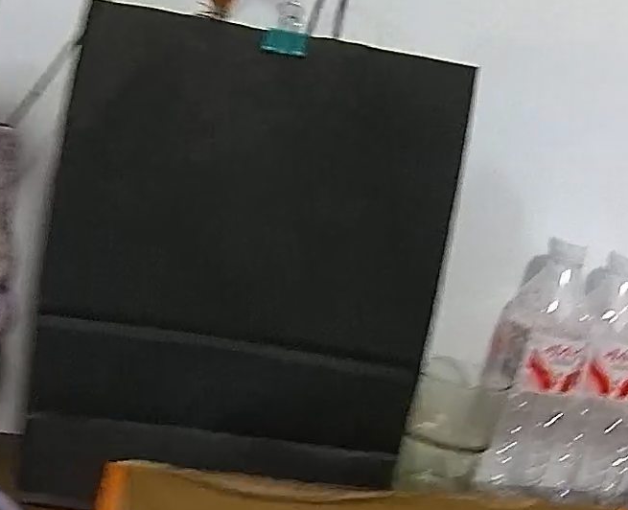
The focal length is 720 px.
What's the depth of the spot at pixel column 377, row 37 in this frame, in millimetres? 553 millimetres
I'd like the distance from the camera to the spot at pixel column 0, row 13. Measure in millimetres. 498 millimetres
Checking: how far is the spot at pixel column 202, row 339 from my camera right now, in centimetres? 44.9 centimetres
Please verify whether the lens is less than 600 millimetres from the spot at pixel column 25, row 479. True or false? true
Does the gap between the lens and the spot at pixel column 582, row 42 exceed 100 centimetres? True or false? false
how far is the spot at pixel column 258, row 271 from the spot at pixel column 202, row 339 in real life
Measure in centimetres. 5.6 centimetres
